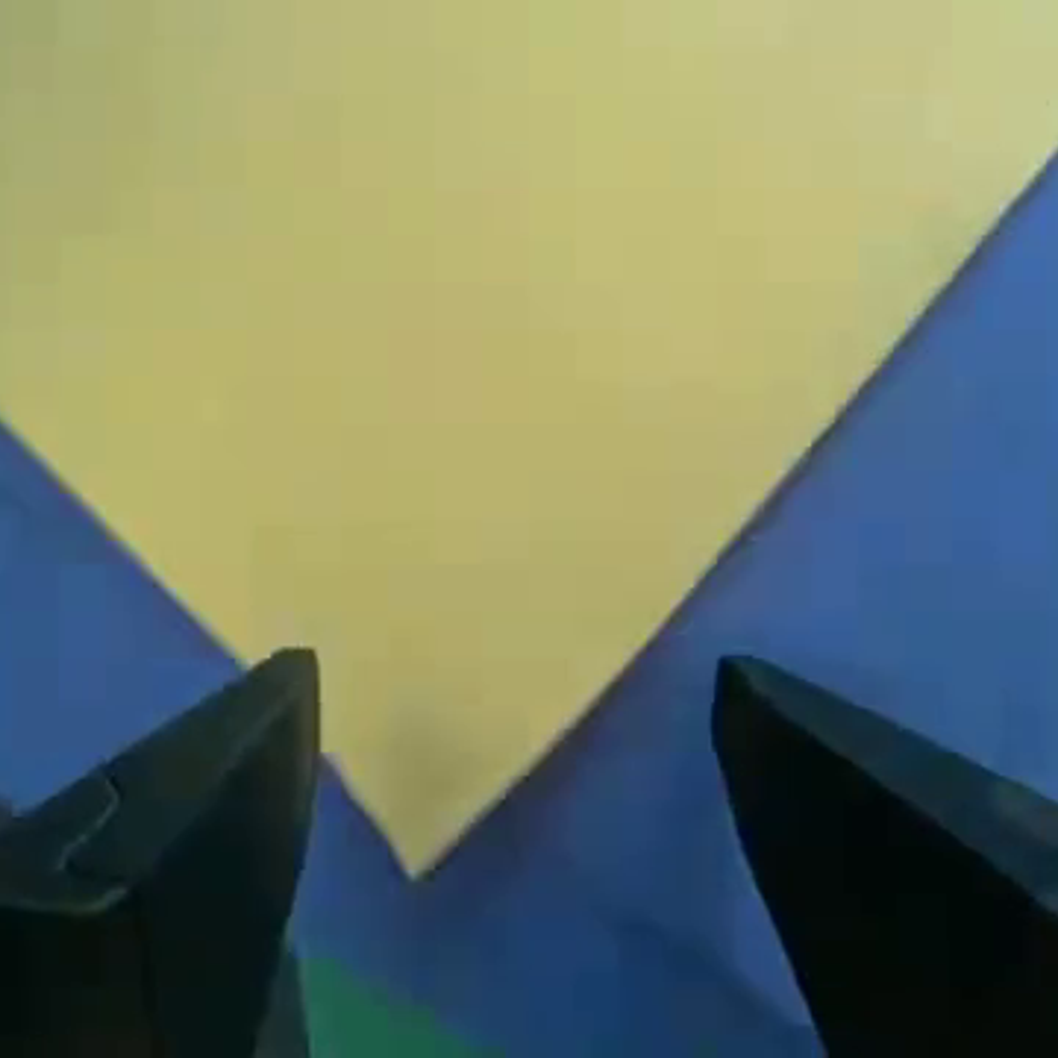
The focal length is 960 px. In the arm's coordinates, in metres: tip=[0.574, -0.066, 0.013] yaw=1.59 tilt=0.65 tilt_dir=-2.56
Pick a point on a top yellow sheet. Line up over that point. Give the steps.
Top yellow sheet: pixel (436, 351)
Going straight down, the gripper lands at: (571, 696)
Gap right in the image ≈ -0.019 m
Gap up in the image ≈ 0.050 m
Image right, in the arm's axes = (cos(yaw), sin(yaw)) = (cos(1.59), sin(1.59)) = (-0.019, 1.000)
Image up, in the arm's axes = (-sin(yaw), cos(yaw)) = (-1.000, -0.019)
Move = gap right × image right + gap up × image up = -0.019 × (-0.019, 1.000) + 0.050 × (-1.000, -0.019) = (-0.050, -0.020) m
Goal = tip + move = (0.574, -0.066) + (-0.050, -0.020) = (0.524, -0.086) m
Length of the move = √((-0.050)² + (-0.020)²) = 0.054 m
Already lined up (within 0.02 m)? 0.054 ≥ 0.02, so no
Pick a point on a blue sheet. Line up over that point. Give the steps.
Blue sheet: pixel (1024, 615)
Going straight down, the gripper lands at: (571, 696)
Gap right in the image ≈ 0.053 m
Gap up in the image ≈ 0.009 m
Image right, in the arm's axes = (cos(yaw), sin(yaw)) = (cos(1.59), sin(1.59)) = (-0.019, 1.000)
Image up, in the arm's axes = (-sin(yaw), cos(yaw)) = (-1.000, -0.019)
Move = gap right × image right + gap up × image up = 0.053 × (-0.019, 1.000) + 0.009 × (-1.000, -0.019) = (-0.010, 0.053) m
Goal = tip + move = (0.574, -0.066) + (-0.010, 0.053) = (0.564, -0.013) m
Length of the move = √((-0.010)² + 0.053²) = 0.054 m
Already lined up (within 0.02 m)? 0.054 ≥ 0.02, so no
